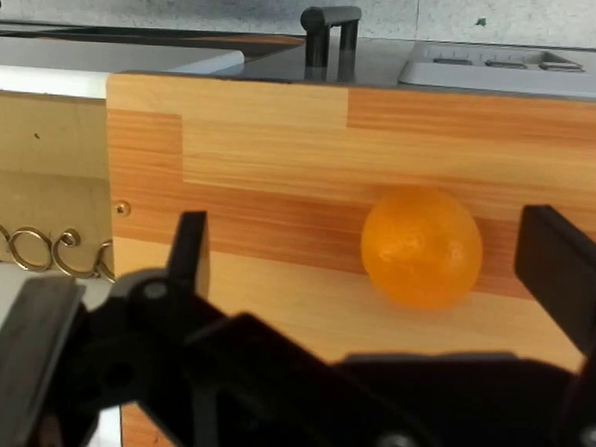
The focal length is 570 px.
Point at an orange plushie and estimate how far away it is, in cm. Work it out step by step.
Position in the image: (422, 248)
Opposite edges: (360, 247), (482, 247)
Size in pixels = 482 − 360 = 122 px
Real size ≈ 4.6 cm
Depth = focal length × real size ÷ size in pixels = 570 × 4.6 ÷ 122 = 21.5 cm
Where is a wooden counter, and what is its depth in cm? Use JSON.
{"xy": [270, 148], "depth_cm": 23.4}
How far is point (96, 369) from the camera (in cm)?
11.1
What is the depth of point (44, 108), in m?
0.359
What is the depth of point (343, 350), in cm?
25.3
